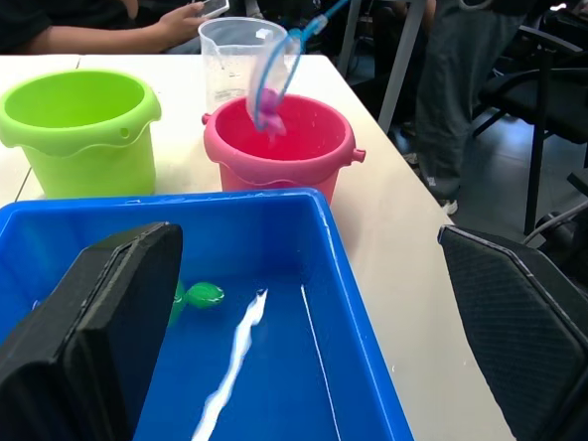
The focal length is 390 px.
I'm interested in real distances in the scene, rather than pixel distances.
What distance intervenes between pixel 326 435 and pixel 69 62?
1.982 feet

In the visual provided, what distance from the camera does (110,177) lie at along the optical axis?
292 millimetres

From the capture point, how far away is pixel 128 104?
33.0cm

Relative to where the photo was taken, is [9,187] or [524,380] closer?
[524,380]

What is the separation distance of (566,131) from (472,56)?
38.1 cm

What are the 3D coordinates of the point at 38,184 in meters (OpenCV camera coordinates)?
(-0.229, -0.032, 0.346)

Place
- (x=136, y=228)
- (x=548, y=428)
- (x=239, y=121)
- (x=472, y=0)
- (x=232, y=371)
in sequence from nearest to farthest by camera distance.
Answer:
(x=548, y=428) < (x=136, y=228) < (x=232, y=371) < (x=239, y=121) < (x=472, y=0)

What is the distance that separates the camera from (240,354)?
222 millimetres

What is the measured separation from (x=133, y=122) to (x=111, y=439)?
0.252m

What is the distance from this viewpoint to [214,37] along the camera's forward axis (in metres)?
0.428

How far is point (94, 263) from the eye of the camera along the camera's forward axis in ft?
0.222

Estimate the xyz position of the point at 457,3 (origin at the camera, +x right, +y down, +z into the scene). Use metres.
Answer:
(0.433, -0.576, 1.010)

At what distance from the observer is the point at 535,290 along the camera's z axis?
6.6cm

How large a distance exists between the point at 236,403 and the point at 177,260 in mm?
135

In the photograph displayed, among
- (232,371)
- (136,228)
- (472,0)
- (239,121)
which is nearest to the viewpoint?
(136,228)

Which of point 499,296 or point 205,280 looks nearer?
point 499,296

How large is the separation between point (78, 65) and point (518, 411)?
65.0 cm

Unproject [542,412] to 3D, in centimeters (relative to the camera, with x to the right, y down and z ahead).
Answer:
(4.1, 3.2, 6.3)

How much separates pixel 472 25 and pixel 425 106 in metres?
0.281

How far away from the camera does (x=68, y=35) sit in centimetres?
80.0

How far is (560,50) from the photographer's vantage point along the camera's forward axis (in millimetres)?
1032

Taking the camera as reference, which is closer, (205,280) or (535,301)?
(535,301)

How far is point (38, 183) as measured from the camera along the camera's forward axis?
13.63 inches
